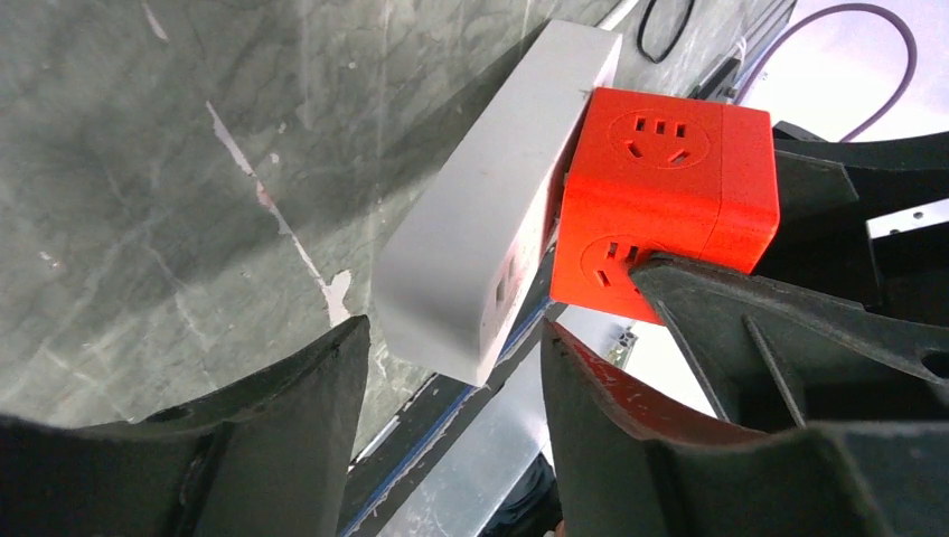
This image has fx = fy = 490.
Input: For someone facing the lens head-on, which arm, left or right, would have to reach across their body to touch the red cube adapter?
1. left
2. right
Output: 2. right
Input: In the picture, if the white power strip slid a little to the left, would the sideways gap between the white power strip and the red cube adapter widen?
1. no
2. yes
Output: 2. yes
